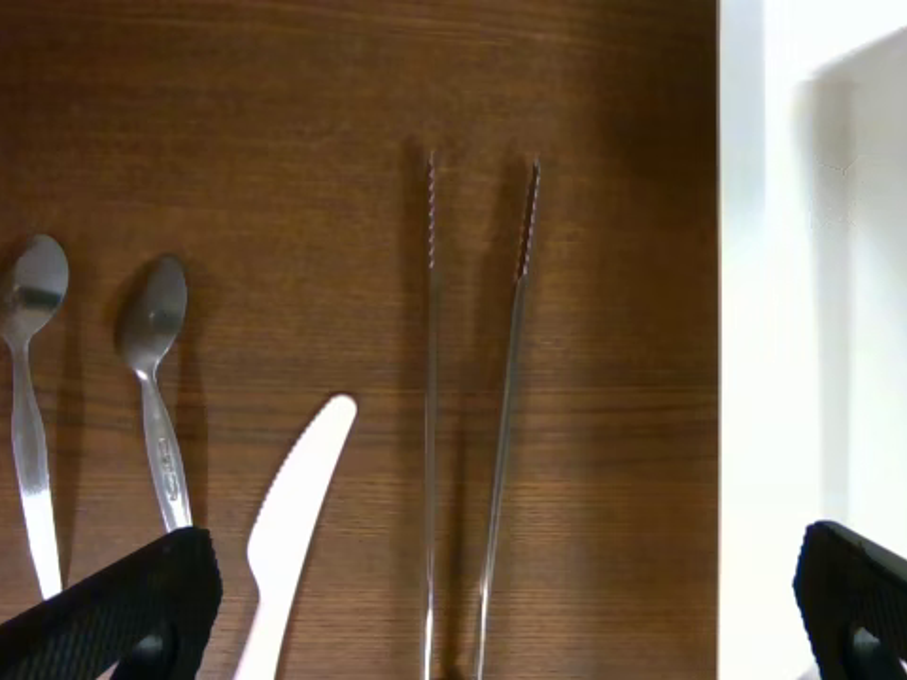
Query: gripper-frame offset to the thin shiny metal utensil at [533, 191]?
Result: 0.9 cm to the right, 1.7 cm up, 17.9 cm forward.
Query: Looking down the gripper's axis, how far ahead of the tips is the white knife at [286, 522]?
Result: 11.1 cm.
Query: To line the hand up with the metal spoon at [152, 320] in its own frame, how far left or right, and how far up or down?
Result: 13.7 cm to the left, 2.3 cm down.
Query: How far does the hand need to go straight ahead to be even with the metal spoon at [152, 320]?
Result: 14.2 cm.
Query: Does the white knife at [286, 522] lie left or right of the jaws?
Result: Left.
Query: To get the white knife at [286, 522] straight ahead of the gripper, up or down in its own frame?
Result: Down.
